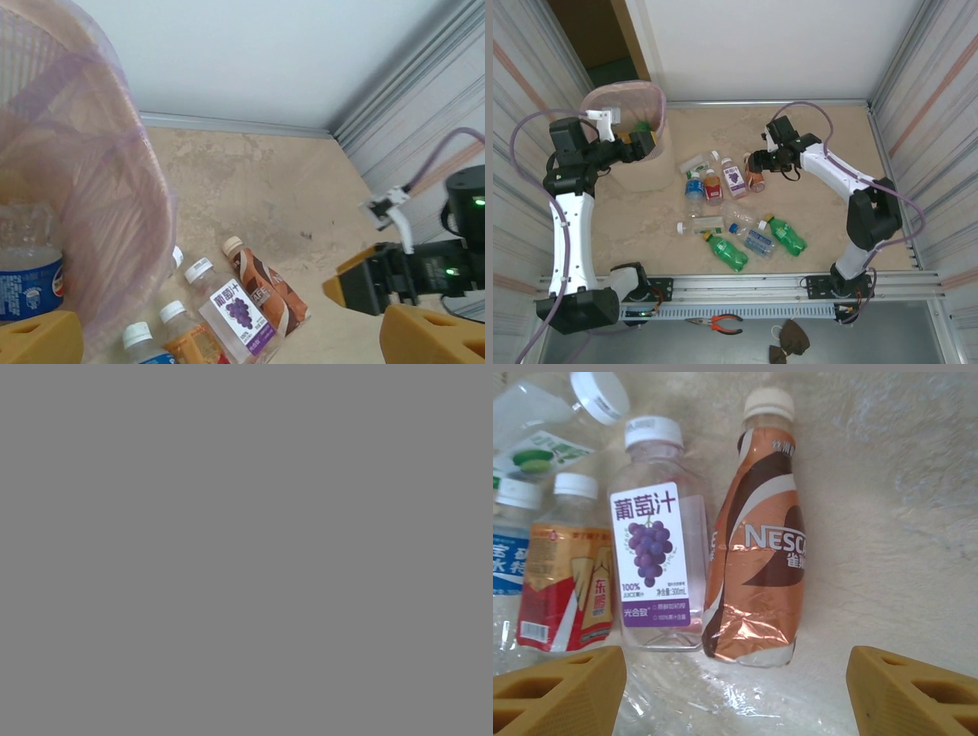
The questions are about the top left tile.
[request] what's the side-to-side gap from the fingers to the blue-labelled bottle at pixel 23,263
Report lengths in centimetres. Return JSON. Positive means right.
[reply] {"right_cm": -15.7}
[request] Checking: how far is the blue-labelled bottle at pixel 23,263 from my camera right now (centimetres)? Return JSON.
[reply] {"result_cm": 26.0}
